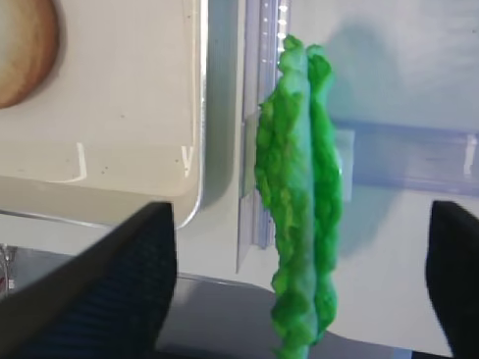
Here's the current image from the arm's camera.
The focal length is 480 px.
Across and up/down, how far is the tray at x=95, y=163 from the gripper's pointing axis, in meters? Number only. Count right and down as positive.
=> -0.114, 0.046
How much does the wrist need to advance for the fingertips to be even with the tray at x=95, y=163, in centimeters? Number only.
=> 14.1
